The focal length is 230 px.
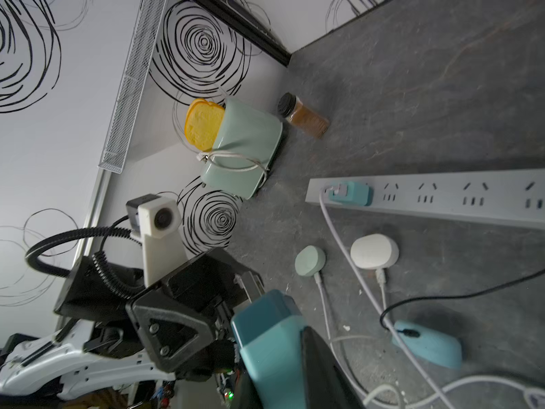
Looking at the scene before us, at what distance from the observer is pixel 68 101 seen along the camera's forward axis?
1.680 feet

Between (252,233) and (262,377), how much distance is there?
1.494 feet

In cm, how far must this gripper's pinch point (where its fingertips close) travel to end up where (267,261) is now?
36.1

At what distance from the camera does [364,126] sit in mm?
434

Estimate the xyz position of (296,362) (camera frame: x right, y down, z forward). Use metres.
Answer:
(0.007, 0.046, 0.072)

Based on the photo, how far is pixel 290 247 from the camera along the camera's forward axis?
0.438m

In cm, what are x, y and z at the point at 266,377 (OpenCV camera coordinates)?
(-0.2, 5.1, 7.3)

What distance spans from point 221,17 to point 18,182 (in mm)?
630

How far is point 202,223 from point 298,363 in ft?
2.180

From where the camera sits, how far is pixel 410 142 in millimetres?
355

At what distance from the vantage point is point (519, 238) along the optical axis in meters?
0.258

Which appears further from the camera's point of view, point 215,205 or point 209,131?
point 215,205

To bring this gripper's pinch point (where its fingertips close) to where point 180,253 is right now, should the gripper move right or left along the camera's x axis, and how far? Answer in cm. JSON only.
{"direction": "left", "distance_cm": 8.0}

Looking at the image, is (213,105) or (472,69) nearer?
(472,69)

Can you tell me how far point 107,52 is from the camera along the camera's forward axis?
0.526 meters

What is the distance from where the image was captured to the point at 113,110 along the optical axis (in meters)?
0.536

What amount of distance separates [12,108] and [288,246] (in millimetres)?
653

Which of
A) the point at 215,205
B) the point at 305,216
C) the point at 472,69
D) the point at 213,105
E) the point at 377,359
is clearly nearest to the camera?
the point at 377,359

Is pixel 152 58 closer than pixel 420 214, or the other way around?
pixel 420 214

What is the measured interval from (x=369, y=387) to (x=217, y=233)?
536mm

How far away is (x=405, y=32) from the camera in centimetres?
42.9

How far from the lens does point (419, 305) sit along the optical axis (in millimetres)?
278

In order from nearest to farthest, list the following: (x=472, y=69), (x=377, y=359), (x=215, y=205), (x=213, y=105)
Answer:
(x=377, y=359) → (x=472, y=69) → (x=213, y=105) → (x=215, y=205)

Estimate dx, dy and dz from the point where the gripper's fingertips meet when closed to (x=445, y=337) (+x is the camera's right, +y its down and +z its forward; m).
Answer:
(0.182, 0.077, 0.150)

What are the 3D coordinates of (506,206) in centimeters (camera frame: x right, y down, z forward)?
(23.8, 0.2, 24.6)

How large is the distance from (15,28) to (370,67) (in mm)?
722

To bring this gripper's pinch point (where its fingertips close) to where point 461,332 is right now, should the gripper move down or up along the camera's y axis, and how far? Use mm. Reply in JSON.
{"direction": "down", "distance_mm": 74}
